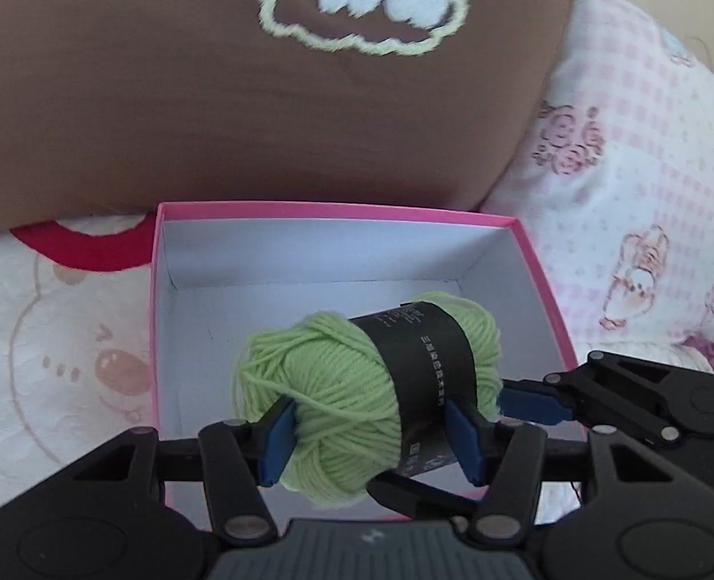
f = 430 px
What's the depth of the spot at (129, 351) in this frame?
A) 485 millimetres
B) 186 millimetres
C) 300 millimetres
C)
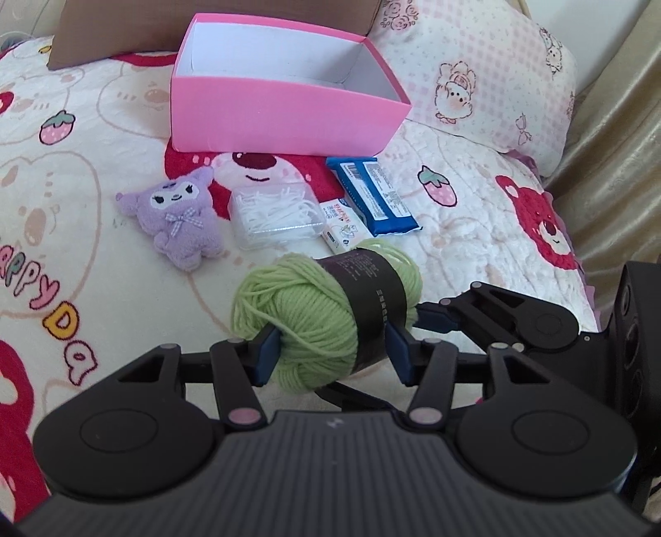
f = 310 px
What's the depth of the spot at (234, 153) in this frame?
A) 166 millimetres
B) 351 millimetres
B)
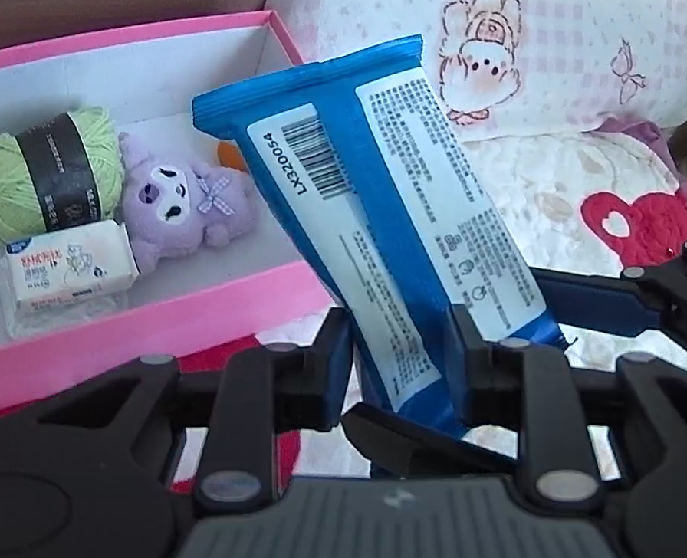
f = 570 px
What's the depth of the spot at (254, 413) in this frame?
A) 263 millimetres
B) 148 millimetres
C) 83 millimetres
C)
